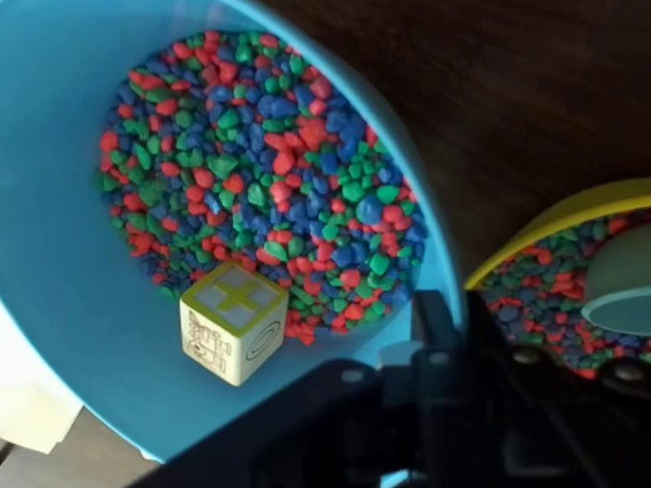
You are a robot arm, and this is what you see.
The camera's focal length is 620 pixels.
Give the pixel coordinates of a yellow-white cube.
column 234, row 324

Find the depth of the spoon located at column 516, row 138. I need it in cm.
not in the image

